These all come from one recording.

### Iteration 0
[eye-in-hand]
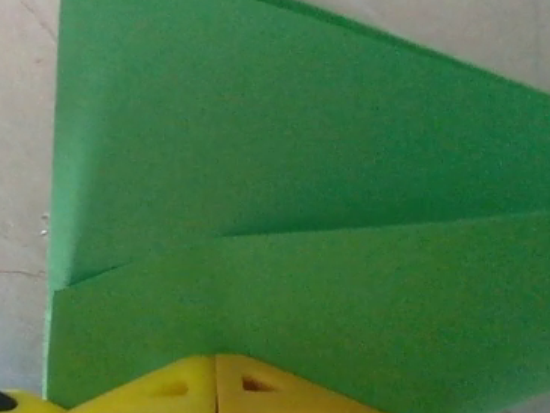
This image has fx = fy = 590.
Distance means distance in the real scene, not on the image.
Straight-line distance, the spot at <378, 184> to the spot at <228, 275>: 26 mm.
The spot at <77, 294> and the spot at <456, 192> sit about 67 mm from each other.
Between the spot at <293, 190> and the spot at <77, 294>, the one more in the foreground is the spot at <293, 190>.

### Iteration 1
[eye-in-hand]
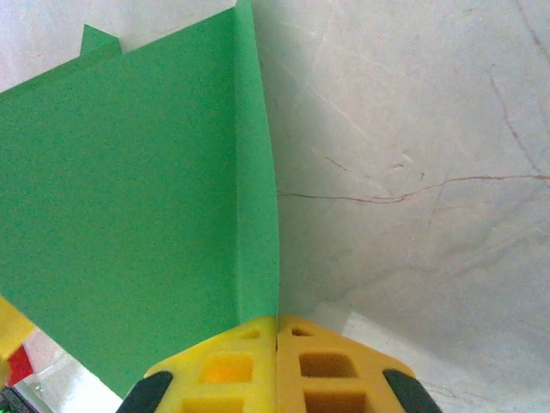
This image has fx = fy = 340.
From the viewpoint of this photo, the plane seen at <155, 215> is 100 mm away.
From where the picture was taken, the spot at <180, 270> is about 109 mm away.
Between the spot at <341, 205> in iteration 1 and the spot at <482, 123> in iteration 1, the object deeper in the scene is the spot at <341, 205> in iteration 1.
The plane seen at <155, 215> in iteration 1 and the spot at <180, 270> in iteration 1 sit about 21 mm from each other.

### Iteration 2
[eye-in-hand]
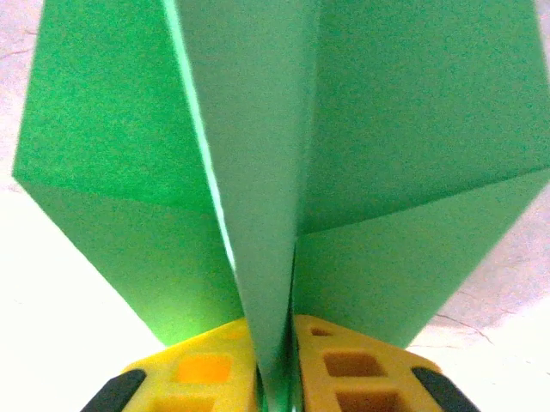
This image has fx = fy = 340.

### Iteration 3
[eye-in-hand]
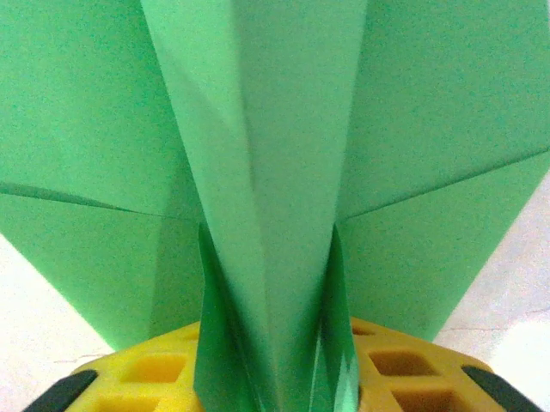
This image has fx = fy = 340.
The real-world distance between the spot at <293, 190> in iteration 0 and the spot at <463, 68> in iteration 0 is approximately 24 mm.
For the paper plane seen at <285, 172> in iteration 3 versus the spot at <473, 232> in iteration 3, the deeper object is the spot at <473, 232> in iteration 3.
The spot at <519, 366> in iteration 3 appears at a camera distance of 91 mm.
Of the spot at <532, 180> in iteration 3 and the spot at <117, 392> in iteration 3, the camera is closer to the spot at <117, 392> in iteration 3.
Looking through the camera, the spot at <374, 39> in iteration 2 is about 72 mm away.
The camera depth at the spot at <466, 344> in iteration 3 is 91 mm.
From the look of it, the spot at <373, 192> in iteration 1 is 86 mm from the camera.
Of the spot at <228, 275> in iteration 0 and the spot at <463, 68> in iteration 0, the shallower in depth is the spot at <463, 68> in iteration 0.
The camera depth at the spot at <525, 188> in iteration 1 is 68 mm.
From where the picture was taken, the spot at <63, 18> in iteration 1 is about 133 mm away.
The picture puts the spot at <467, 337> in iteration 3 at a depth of 91 mm.
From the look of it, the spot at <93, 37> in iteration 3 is 77 mm from the camera.
